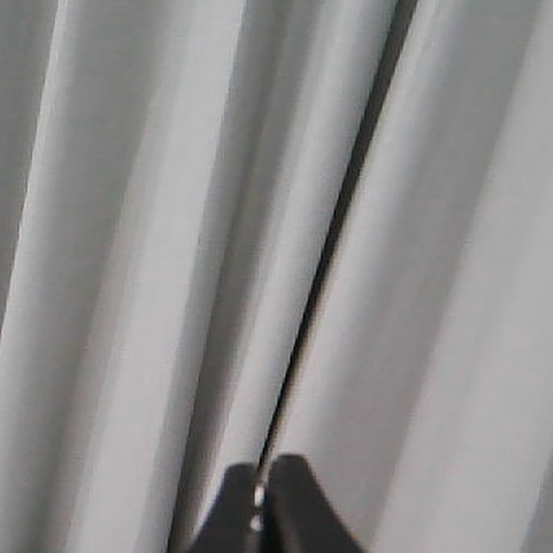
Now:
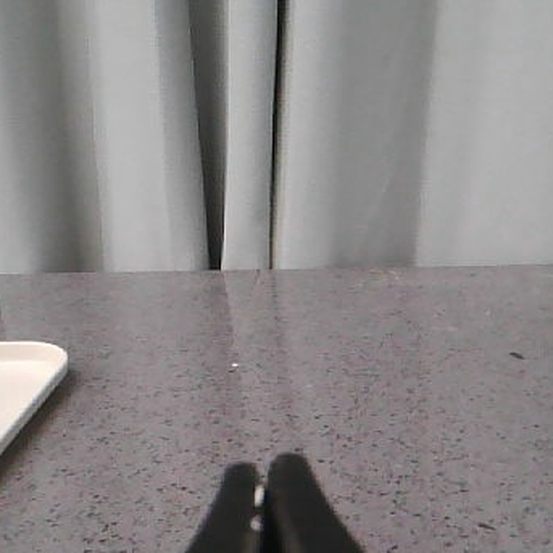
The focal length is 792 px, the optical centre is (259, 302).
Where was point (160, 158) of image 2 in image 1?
[135, 524]
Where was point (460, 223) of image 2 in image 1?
out of view
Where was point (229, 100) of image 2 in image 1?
[208, 493]
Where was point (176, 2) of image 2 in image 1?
[184, 404]
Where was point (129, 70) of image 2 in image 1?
[129, 444]
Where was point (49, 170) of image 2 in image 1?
[33, 496]
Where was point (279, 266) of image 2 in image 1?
out of view
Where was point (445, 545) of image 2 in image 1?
out of view
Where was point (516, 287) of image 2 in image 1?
out of view
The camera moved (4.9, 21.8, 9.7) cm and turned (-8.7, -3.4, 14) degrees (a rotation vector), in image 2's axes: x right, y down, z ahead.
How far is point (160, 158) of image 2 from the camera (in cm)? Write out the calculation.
In image 1: (135, 524)
Lens distortion: small
Without the rotation = (135, 524) rotated by (8.7, 3.4, -14) degrees = (226, 416)
Disparity in y = 416 - 158 = 258 px
Pixels from centre = 416 - 302 = 114 px
Depth = (focal length * move down - pixels from centre * move ahead) / disparity = (792 * 21.8 - 114 * 9.7) / 258 = (17265.6 - 1105.8) / 258 = 16159.8 / 258 = 62.6 cm
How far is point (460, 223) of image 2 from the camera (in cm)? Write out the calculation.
In image 1: out of view, so can't triangulate
Depth by eye: about 66.4 cm
